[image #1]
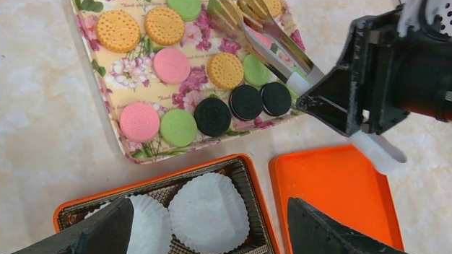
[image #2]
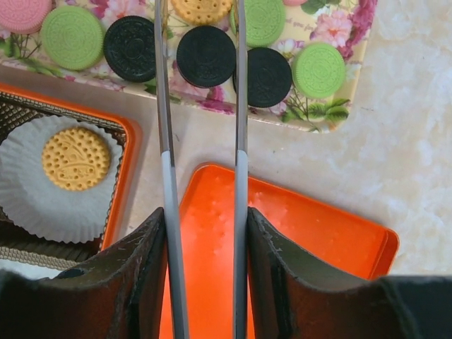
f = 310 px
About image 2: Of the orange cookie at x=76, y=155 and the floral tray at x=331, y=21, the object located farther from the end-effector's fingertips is the floral tray.
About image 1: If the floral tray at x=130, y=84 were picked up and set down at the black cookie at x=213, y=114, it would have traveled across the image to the right.
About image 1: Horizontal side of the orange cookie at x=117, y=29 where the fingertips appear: right
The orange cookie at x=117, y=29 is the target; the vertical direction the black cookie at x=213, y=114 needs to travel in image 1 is up.
